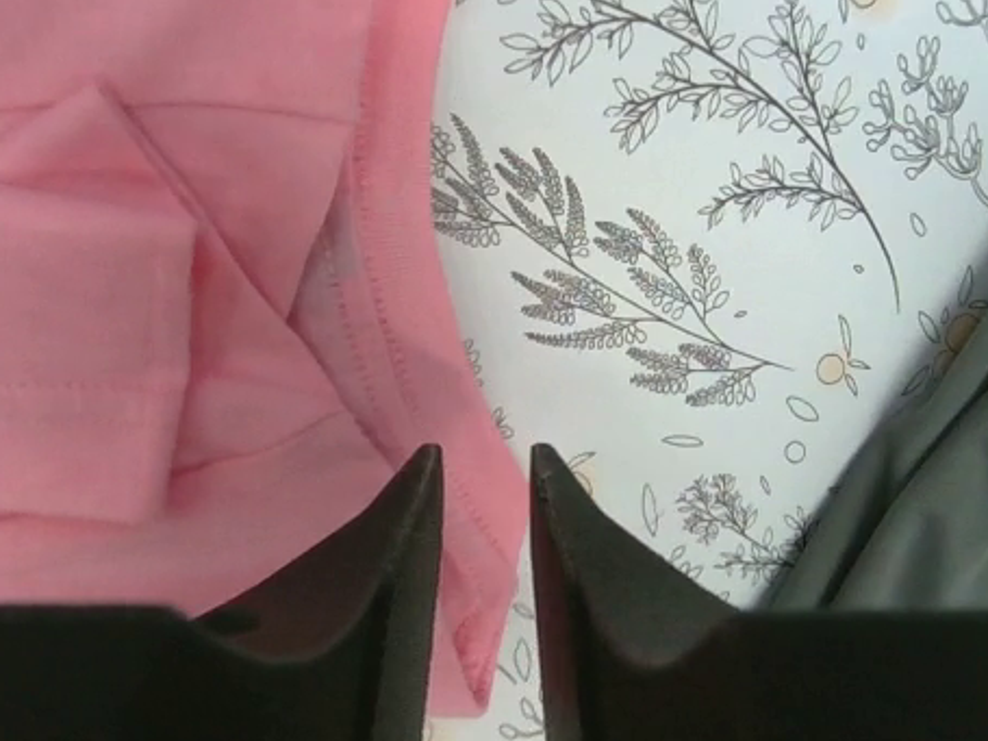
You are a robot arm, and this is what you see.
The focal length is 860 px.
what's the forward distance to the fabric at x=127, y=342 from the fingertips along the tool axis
1.7 centimeters forward.
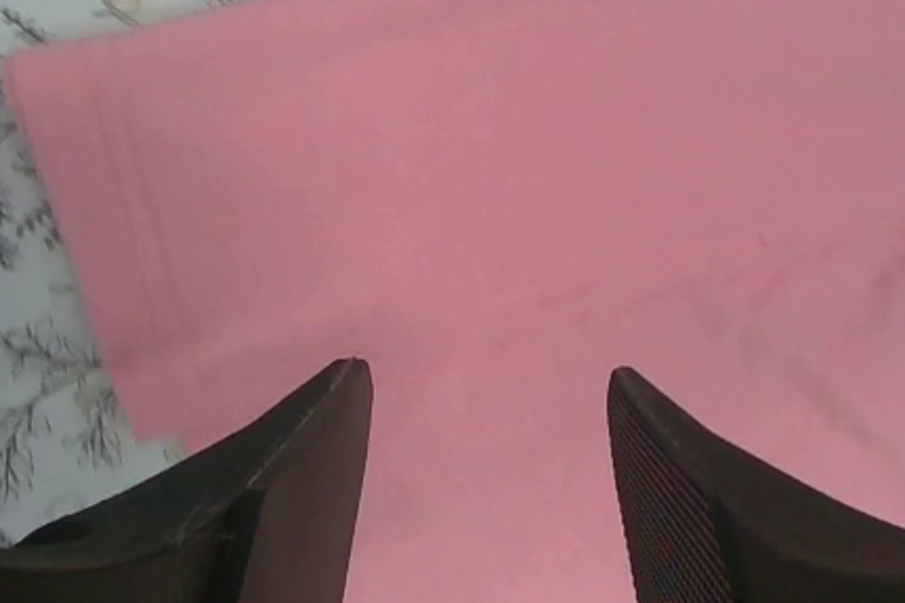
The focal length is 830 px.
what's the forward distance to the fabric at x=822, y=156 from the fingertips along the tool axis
12.8 centimeters forward.
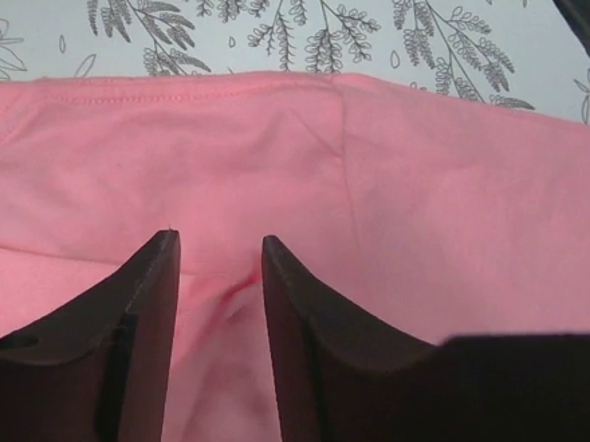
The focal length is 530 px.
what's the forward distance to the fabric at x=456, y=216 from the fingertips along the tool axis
3.4 centimeters forward.
